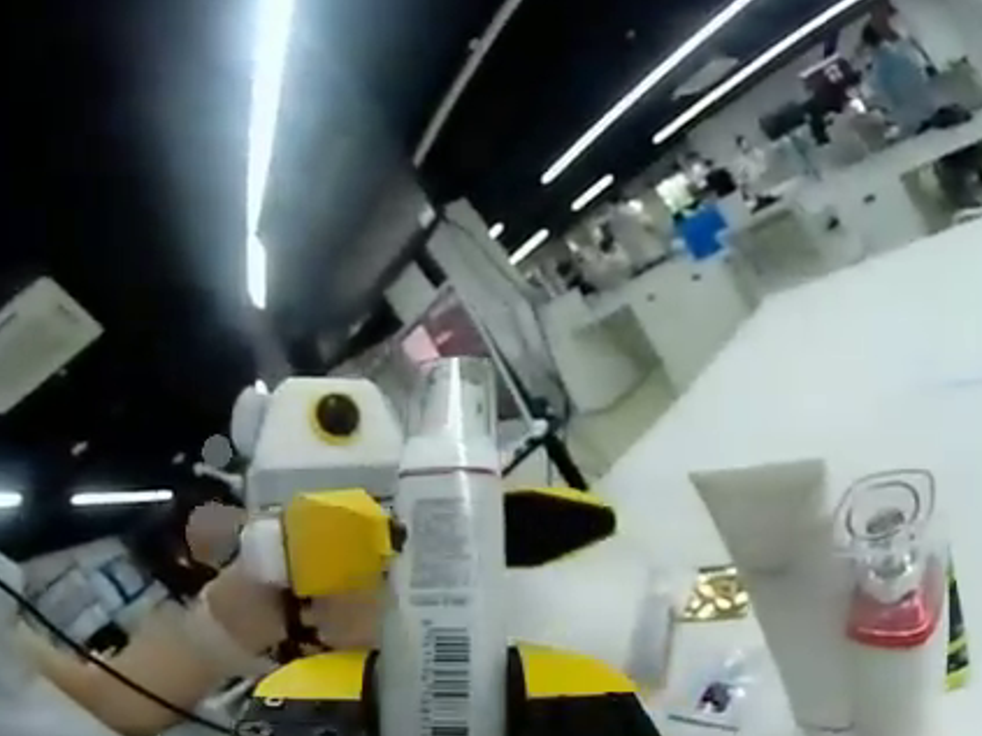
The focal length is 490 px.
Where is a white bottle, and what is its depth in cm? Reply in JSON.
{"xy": [442, 665], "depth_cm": 9.6}
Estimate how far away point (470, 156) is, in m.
4.177
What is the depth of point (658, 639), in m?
0.323
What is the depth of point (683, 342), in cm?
271.3
